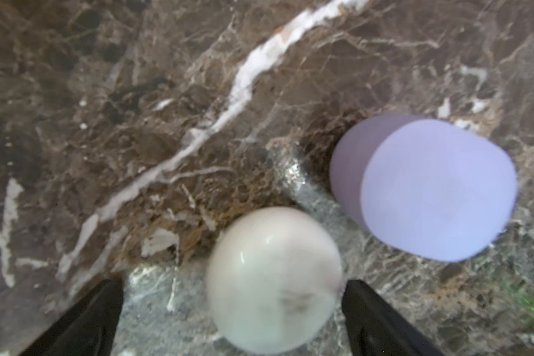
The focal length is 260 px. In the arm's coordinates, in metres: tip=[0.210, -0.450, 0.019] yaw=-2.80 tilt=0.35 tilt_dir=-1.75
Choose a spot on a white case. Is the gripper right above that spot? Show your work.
White case: at (271, 279)
Spot straight below the gripper: (231, 292)
Offset right in the picture ≈ 0.011 m
Offset up in the picture ≈ 0.012 m
Picture right, in the arm's axes = (cos(yaw), sin(yaw)) = (cos(-2.80), sin(-2.80)) = (-0.942, -0.335)
Picture up, in the arm's axes = (-sin(yaw), cos(yaw)) = (0.335, -0.942)
Move = offset right × picture right + offset up × picture up = 0.011 × (-0.942, -0.335) + 0.012 × (0.335, -0.942) = (-0.006, -0.015) m
Goal = tip + move = (0.210, -0.450) + (-0.006, -0.015) = (0.204, -0.465) m
Distance to move = √((-0.006)² + (-0.015)²) = 0.016 m
Lined up (within 0.02 m)? 0.016 < 0.02, so yes
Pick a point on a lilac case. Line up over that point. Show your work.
Lilac case: at (424, 189)
Spot straight below the gripper: (231, 292)
Offset right in the picture ≈ 0.058 m
Offset up in the picture ≈ 0.040 m
Picture right, in the arm's axes = (cos(yaw), sin(yaw)) = (cos(-2.80), sin(-2.80)) = (-0.942, -0.335)
Picture up, in the arm's axes = (-sin(yaw), cos(yaw)) = (0.335, -0.942)
Move = offset right × picture right + offset up × picture up = 0.058 × (-0.942, -0.335) + 0.040 × (0.335, -0.942) = (-0.041, -0.057) m
Goal = tip + move = (0.210, -0.450) + (-0.041, -0.057) = (0.169, -0.507) m
Distance to move = √((-0.041)² + (-0.057)²) = 0.070 m
Already lined up (within 0.02 m)? 0.070 ≥ 0.02, so no
